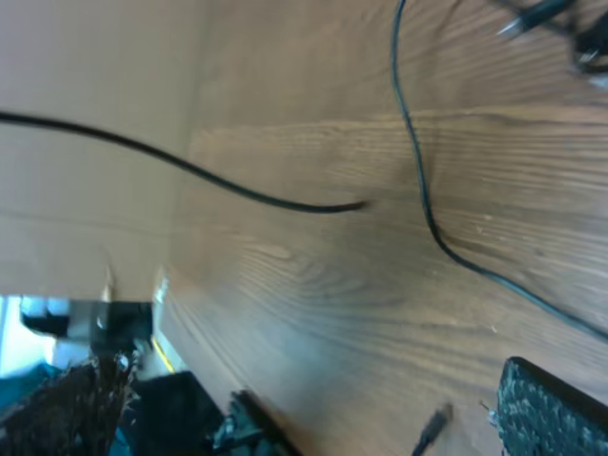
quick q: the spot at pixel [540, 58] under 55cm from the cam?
Yes.
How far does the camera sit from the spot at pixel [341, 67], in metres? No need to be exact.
0.47m.
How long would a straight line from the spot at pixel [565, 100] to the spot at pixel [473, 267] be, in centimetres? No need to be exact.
I get 13cm.
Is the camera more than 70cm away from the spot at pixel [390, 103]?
No.
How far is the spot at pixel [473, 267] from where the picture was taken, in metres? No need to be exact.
It's 0.31m away.
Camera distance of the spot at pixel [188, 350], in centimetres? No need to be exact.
It's about 75cm away.
